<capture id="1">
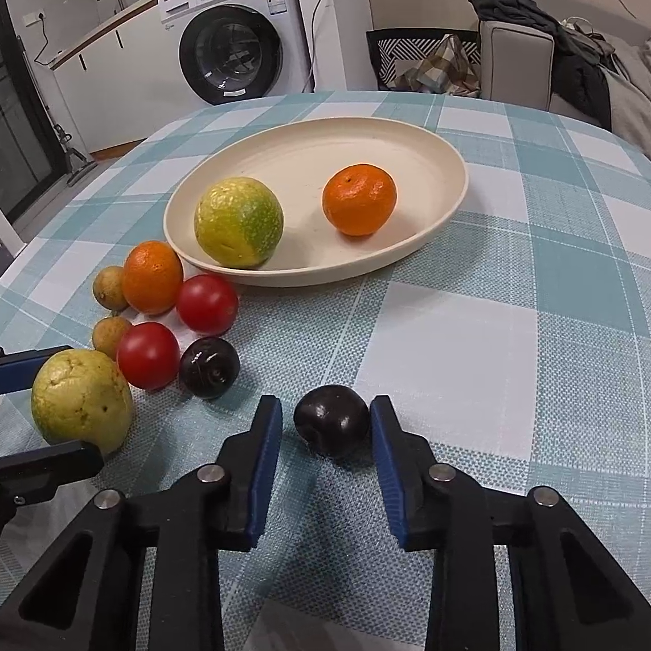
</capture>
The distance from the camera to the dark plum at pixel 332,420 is 11.1 centimetres.
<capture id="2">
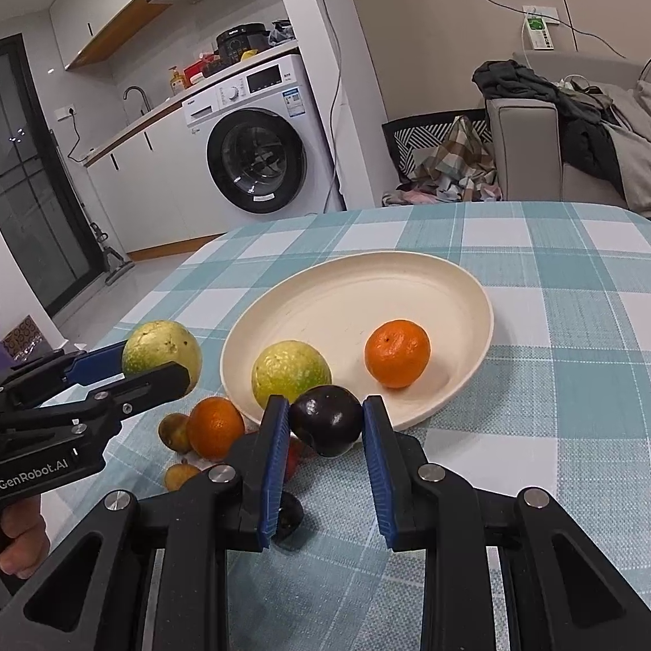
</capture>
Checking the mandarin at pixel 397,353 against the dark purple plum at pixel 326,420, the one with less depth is the dark purple plum.
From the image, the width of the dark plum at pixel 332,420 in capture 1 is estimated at 2.4 centimetres.
